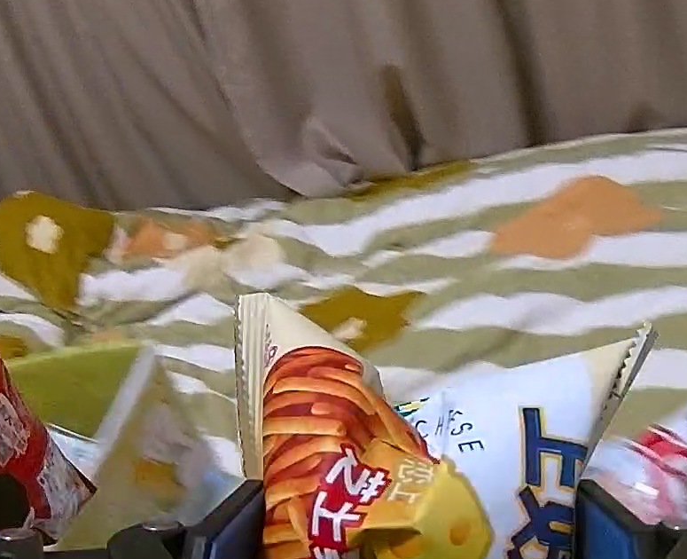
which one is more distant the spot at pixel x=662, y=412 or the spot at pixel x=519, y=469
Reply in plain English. The spot at pixel x=662, y=412 is the more distant one.
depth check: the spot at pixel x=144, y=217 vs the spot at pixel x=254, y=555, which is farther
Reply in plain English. The spot at pixel x=144, y=217 lies farther out.
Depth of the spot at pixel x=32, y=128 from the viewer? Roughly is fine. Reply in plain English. Its depth is about 1606 millimetres.
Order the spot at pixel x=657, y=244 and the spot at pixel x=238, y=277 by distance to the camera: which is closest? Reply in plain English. Going with the spot at pixel x=657, y=244.
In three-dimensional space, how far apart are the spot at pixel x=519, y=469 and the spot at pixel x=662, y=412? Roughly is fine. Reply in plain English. The distance is about 605 millimetres.
